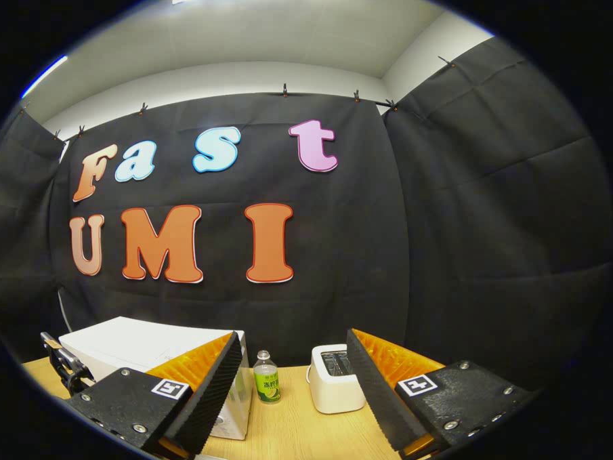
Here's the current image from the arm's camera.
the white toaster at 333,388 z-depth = 13 inches.
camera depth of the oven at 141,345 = 12 inches.
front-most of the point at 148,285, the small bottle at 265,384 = The small bottle at 265,384.
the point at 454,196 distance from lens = 26 inches.
